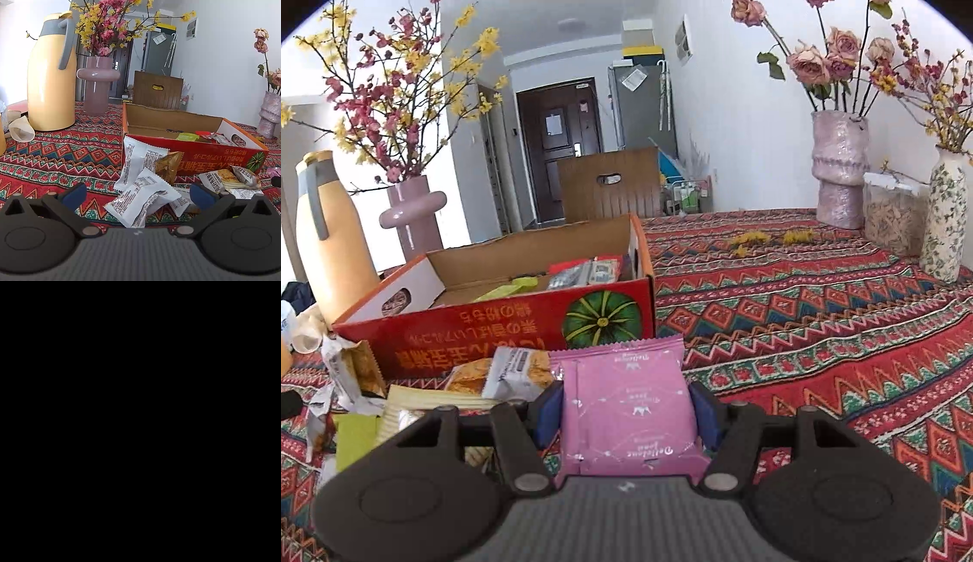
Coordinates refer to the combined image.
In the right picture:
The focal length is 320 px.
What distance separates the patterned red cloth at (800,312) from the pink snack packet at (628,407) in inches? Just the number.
9.3
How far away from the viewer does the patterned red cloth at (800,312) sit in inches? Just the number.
11.1
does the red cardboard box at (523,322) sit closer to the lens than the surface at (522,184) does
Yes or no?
Yes
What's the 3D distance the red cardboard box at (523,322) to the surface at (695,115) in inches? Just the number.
91.1
